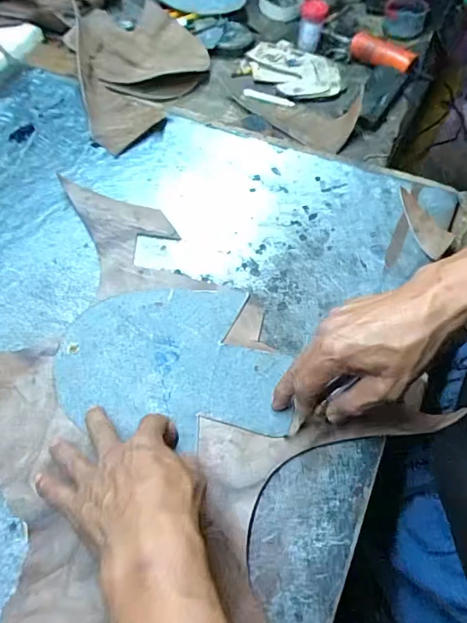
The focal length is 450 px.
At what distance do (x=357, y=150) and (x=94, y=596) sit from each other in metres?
0.593

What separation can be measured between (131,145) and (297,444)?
0.429 meters

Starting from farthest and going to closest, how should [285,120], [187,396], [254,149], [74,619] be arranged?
[285,120]
[254,149]
[187,396]
[74,619]

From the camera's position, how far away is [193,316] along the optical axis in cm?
45.0

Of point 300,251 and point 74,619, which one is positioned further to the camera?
point 300,251

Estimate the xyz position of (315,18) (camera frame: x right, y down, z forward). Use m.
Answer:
(0.138, -0.493, 0.751)

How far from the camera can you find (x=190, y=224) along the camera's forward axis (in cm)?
51.5

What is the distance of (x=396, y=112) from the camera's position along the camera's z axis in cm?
68.1

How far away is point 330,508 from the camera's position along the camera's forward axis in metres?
0.362

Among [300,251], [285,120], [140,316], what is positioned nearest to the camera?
[140,316]

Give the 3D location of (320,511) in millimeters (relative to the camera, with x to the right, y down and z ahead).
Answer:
(70, 162, 361)

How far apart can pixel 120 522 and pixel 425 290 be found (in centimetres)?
25.0

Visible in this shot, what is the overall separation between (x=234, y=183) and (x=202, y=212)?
63 mm

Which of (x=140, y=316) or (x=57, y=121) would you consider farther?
(x=57, y=121)

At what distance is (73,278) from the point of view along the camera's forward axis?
0.473 m

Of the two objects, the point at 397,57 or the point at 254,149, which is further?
the point at 397,57

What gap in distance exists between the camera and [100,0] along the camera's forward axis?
2.545 ft

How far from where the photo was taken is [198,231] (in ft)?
1.678

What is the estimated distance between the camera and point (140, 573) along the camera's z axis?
0.719 feet

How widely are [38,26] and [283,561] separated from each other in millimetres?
799

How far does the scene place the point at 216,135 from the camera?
1.969 feet

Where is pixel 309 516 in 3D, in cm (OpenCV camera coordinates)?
(6.1, 16.5, 35.9)

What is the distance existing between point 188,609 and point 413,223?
17.67 inches
